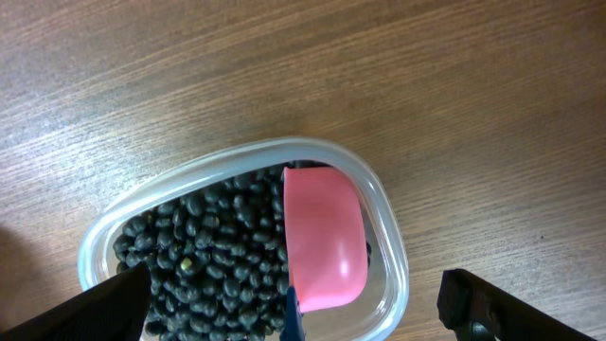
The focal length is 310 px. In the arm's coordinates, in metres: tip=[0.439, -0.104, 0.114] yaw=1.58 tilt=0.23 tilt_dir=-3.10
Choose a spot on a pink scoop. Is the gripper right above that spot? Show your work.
Pink scoop: pixel (323, 214)
Going straight down, the gripper lands at: (301, 222)
Error right in the image ≈ 0.010 m
Error up in the image ≈ 0.004 m
Image right, in the arm's axes = (cos(yaw), sin(yaw)) = (cos(1.58), sin(1.58)) = (-0.009, 1.000)
Image up, in the arm's axes = (-sin(yaw), cos(yaw)) = (-1.000, -0.009)
Move = error right × image right + error up × image up = 0.010 × (-0.009, 1.000) + 0.004 × (-1.000, -0.009) = (-0.004, 0.010) m
New position = tip + move = (0.439, -0.104) + (-0.004, 0.010) = (0.435, -0.094) m
Distance to move = √((-0.004)² + 0.010²) = 0.011 m
Lined up (within 0.02 m)? 0.011 < 0.02, so yes
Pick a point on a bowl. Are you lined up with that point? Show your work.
Bowl: pixel (365, 320)
Going straight down, the gripper lands at: (301, 222)
Error right in the image ≈ 0.033 m
Error up in the image ≈ -0.056 m
Image right, in the arm's axes = (cos(yaw), sin(yaw)) = (cos(1.58), sin(1.58)) = (-0.009, 1.000)
Image up, in the arm's axes = (-sin(yaw), cos(yaw)) = (-1.000, -0.009)
Move = error right × image right + error up × image up = 0.033 × (-0.009, 1.000) + (-0.056) × (-1.000, -0.009) = (0.056, 0.034) m
New position = tip + move = (0.439, -0.104) + (0.056, 0.034) = (0.495, -0.070) m
Distance to move = √(0.056² + 0.034²) = 0.066 m
Lined up (within 0.02 m)? 0.066 ≥ 0.02, so no
